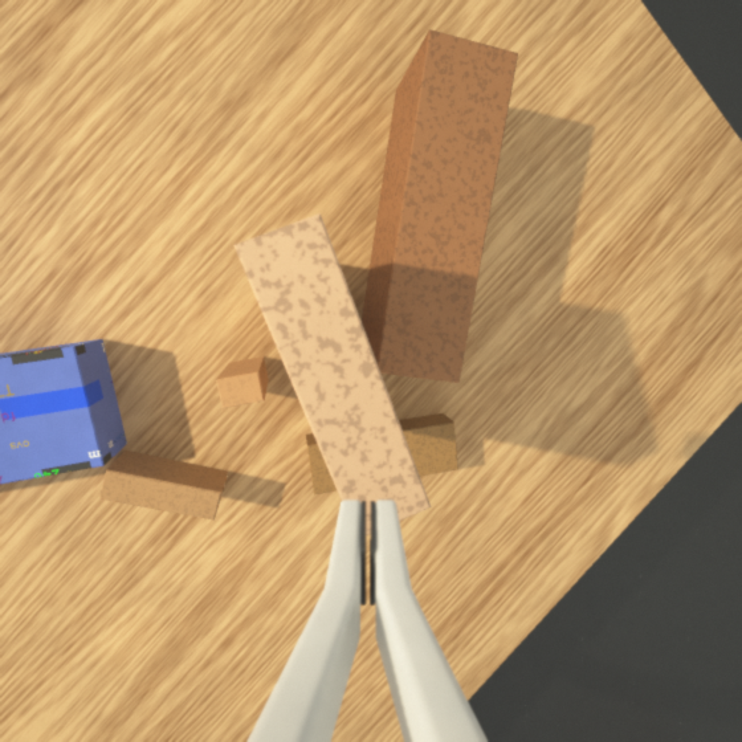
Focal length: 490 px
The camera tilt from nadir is 13 degrees.
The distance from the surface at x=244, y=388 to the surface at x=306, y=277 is 5.7 inches.
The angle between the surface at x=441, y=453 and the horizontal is 0 degrees.
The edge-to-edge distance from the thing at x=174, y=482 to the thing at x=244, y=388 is 2.4 inches.
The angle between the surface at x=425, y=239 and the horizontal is 0 degrees.
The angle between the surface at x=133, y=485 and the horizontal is 0 degrees.
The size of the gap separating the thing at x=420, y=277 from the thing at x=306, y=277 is 0.4 inches.
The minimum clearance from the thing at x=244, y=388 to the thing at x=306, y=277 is 0.9 inches.
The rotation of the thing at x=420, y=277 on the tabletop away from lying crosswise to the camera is 81 degrees.
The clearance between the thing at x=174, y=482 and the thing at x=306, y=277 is 3.1 inches.
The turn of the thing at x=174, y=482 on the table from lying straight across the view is 16 degrees.
